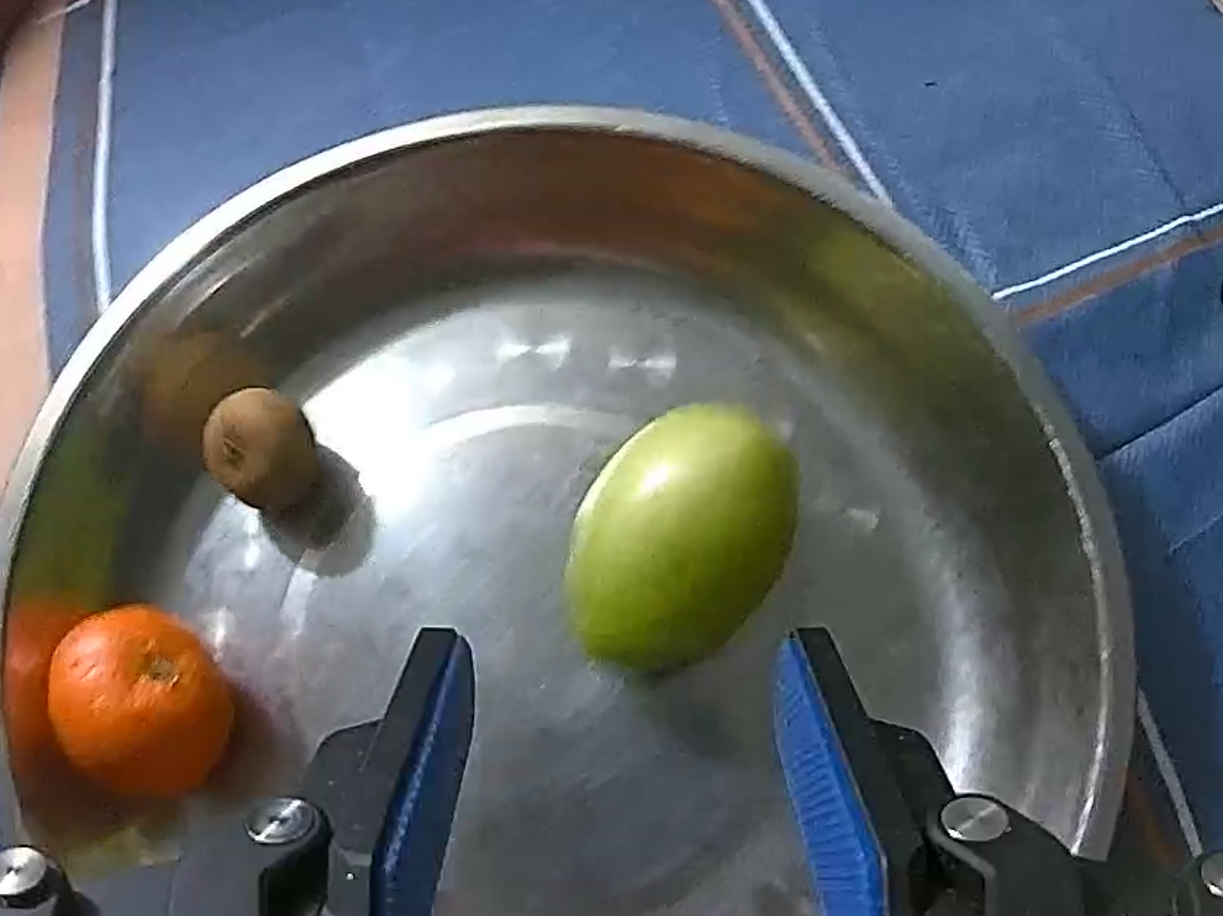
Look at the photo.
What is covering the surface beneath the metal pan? a blue cloth with stripes
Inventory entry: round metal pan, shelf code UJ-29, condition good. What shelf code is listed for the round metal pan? UJ-29
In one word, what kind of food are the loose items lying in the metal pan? fruit
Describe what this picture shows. A gripper with blue-padded jaws reaches over a round metal pan holding a green fruit, a small brown fruit and an orange citrus fruit, set on a striped blue cloth.
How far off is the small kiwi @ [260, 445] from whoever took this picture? 179 mm
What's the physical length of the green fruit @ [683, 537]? 58 mm
